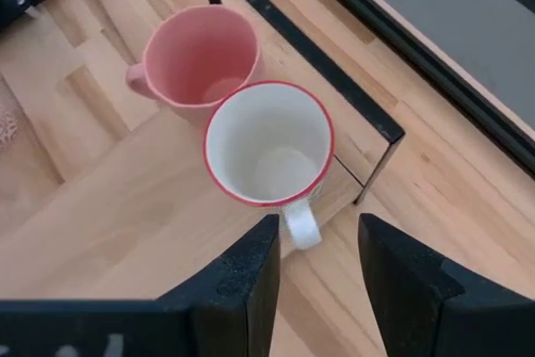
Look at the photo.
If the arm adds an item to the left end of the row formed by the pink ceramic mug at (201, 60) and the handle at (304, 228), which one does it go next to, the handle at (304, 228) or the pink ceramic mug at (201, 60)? the pink ceramic mug
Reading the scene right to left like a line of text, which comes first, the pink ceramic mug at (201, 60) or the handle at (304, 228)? the handle
